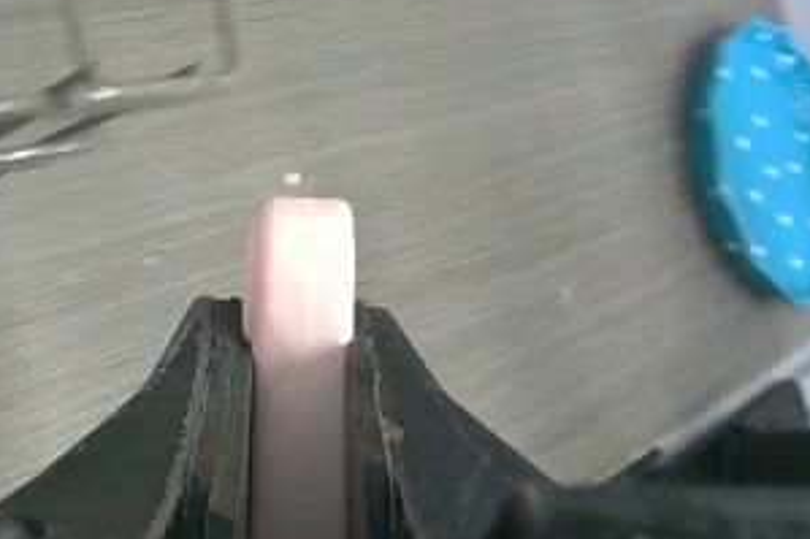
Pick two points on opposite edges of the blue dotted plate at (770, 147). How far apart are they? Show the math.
Actual size ≈ 18.9 cm
Edges: (739, 28), (808, 304)
Size in the image = sqrt((808 - 739)^2 + (304 - 28)^2) = 284 px
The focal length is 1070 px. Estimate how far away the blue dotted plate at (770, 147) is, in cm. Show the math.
Depth = focal length * actual size / size in the image = 1070 * 18.9 / 284 = 71.2 cm
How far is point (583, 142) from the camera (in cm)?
59.8
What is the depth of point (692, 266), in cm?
64.8
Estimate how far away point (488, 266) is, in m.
0.525
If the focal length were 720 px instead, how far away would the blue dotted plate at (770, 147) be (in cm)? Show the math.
Depth = focal length * actual size / size in the image = 720 * 18.9 / 284 = 47.9 cm
